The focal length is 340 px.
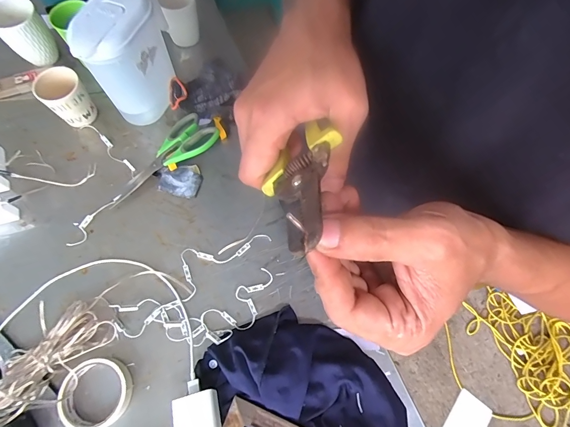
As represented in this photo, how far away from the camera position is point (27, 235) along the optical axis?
21.80 inches

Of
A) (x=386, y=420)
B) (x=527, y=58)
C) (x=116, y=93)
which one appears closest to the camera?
(x=527, y=58)

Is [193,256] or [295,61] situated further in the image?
[193,256]

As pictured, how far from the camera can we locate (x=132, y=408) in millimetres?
473

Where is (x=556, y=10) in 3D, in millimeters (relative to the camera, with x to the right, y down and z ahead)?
(123, -92, 152)

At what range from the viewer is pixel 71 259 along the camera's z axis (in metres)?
0.54

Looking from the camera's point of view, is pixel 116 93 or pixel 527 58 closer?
pixel 527 58

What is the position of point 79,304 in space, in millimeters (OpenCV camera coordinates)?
(-306, 135, 498)

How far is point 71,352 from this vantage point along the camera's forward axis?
18.63 inches

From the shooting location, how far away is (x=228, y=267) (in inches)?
21.23

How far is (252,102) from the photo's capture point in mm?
211

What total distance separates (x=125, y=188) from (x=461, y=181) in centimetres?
54.0

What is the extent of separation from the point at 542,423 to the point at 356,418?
120.2cm

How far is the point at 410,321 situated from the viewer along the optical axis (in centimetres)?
17.0

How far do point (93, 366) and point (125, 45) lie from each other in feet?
1.51

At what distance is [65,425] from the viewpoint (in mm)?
449

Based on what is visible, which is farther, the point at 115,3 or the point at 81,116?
the point at 81,116

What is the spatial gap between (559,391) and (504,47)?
61.03 inches

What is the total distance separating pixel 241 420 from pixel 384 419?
7.60 inches

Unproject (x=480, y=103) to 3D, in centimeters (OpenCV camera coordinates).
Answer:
(11.2, -6.3, 19.2)

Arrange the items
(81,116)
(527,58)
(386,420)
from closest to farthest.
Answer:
(527,58) → (386,420) → (81,116)

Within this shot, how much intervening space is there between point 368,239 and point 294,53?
0.447 feet

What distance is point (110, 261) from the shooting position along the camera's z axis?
0.54 m
